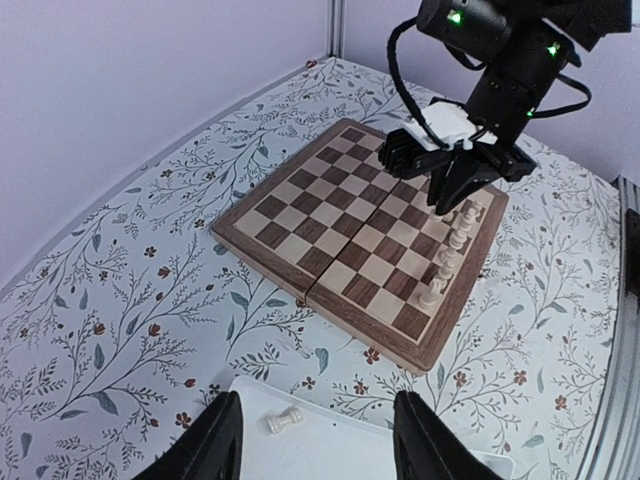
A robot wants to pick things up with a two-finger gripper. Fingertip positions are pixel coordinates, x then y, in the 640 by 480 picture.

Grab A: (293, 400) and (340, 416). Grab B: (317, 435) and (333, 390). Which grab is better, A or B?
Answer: B

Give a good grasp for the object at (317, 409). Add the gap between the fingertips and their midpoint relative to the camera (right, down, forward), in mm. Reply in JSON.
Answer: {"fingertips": [[310, 422], [321, 394]], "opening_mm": 28, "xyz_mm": [-1, 159, 287]}

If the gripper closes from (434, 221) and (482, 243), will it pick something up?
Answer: No

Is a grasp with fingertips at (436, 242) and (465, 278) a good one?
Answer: Yes

